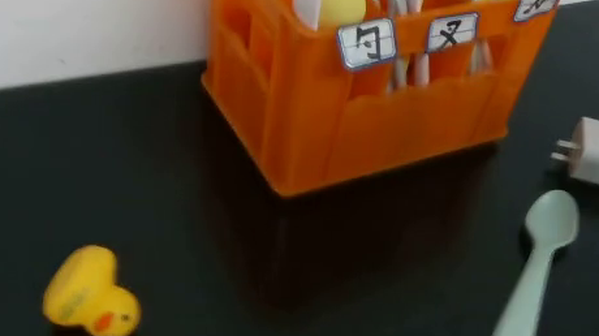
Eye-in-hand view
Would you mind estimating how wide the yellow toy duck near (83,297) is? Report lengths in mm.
Approx. 48 millimetres
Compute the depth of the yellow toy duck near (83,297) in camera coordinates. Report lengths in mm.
Approx. 429 millimetres
